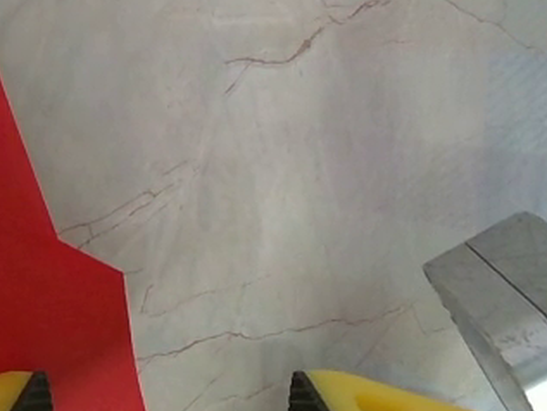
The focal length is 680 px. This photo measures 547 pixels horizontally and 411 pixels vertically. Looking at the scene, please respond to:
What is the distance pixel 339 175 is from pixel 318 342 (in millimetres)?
38

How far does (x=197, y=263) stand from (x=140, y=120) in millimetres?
30

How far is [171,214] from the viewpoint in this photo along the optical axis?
0.112 m

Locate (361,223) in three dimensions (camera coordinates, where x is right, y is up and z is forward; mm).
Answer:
(20, -4, 164)

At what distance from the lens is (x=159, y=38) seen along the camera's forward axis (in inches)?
4.01

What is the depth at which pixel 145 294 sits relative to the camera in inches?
4.33

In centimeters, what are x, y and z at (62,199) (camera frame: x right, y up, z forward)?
(-3.0, 0.1, 9.3)

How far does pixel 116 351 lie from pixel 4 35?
0.050 m

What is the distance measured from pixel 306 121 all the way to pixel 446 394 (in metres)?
0.126

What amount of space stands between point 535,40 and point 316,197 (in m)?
0.133

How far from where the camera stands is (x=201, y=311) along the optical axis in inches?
4.81

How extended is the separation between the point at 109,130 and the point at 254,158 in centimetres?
3.6

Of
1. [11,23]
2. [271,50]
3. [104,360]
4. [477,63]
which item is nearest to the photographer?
[11,23]

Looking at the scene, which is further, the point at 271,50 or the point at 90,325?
the point at 271,50

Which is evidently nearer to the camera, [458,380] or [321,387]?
[321,387]

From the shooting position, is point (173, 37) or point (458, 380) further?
point (458, 380)

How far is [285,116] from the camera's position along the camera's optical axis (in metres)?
0.132

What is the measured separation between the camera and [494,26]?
0.208m

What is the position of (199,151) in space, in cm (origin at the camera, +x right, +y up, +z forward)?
(-1.3, 0.9, 11.4)

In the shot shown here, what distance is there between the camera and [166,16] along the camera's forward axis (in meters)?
0.102

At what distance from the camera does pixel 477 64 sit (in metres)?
0.202

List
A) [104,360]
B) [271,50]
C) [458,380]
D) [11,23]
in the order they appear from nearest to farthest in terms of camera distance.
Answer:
[11,23] → [104,360] → [271,50] → [458,380]

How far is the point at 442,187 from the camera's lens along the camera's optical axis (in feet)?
0.648
